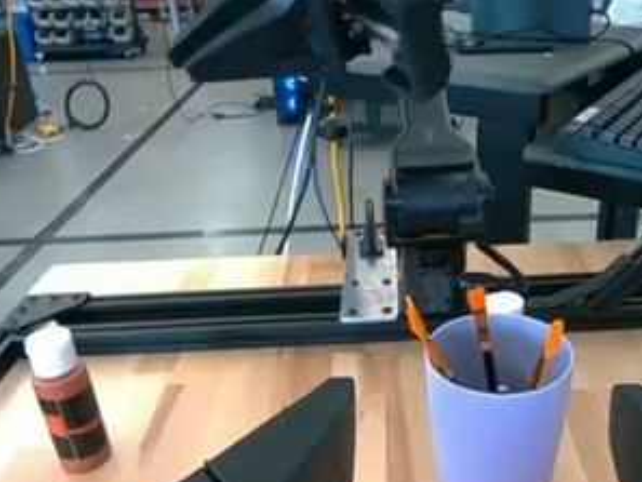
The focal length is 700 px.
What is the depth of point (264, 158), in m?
3.638
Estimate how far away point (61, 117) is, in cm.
431.5
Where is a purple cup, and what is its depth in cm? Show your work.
Location: (498, 431)
Edge pixels: (435, 443), (558, 443)
Apparent size = 558 - 435 = 123 px
Actual size ≈ 6.3 cm
Distance from the camera = focal length × actual size / apparent size = 700 × 6.3 / 123 = 35.9 cm
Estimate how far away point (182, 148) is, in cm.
382.5
